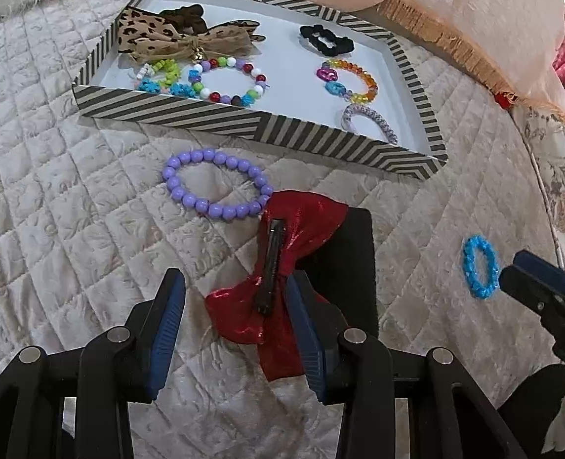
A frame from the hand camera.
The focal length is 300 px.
Can you tell if the red bow clip at [278, 273] is more than 0.3 m away from the camera?
Answer: no
In terms of depth, which comes first from the camera: the surface at [258, 73] or the striped tray at [252, 120]?
Answer: Going with the striped tray at [252, 120].
Distance between the red bow clip at [278, 273] and the striped tray at [252, 120] please
Answer: I'd say 0.115 m.
How far does the camera sit from the black pouch at [346, 258]?
Answer: Looks like 0.179 m.
